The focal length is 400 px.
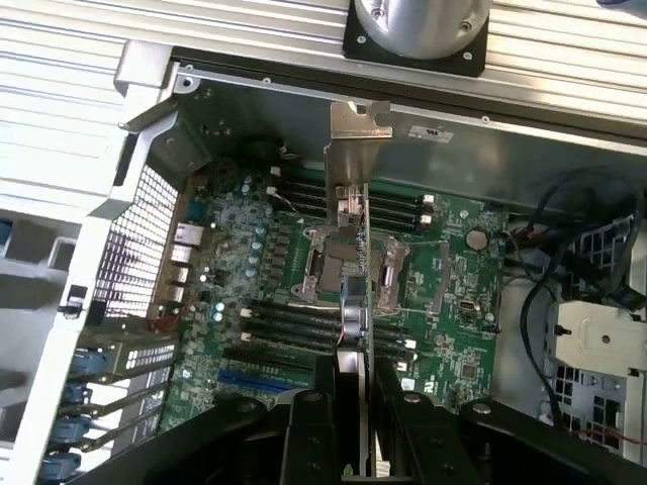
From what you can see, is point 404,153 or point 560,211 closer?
point 404,153

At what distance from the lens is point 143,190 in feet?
0.882

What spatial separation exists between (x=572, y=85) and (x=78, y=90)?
1.784 feet

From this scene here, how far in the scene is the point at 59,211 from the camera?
0.410 m

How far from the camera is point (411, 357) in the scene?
1.155 feet

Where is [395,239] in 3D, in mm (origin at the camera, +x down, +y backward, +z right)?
(-7, -376, 69)

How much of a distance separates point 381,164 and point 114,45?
0.339m

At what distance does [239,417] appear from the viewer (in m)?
0.095

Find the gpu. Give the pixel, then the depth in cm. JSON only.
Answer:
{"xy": [350, 304], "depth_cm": 14.8}

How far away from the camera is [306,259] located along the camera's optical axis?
0.375m

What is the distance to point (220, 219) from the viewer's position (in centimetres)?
38.3

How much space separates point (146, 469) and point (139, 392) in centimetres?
25.2

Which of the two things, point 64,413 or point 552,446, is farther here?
point 64,413

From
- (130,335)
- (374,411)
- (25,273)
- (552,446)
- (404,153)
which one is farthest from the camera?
(25,273)

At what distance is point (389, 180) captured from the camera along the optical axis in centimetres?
38.3

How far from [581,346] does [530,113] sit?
169mm

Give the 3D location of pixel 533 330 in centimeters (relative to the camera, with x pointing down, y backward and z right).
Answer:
(7.8, -36.6, 19.5)

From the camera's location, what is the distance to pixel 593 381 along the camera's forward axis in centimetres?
31.1
